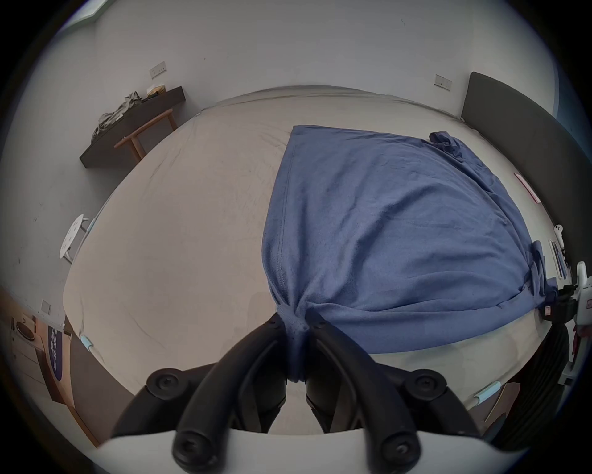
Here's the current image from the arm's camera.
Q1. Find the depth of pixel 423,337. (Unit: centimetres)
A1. 12.6 cm

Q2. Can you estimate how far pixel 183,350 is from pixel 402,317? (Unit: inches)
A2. 9.1 in

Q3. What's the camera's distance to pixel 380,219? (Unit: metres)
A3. 0.214 m

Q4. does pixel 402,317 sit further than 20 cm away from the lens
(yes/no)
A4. No

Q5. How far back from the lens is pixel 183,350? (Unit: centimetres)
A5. 14.0 cm

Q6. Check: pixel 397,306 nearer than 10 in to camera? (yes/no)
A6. Yes

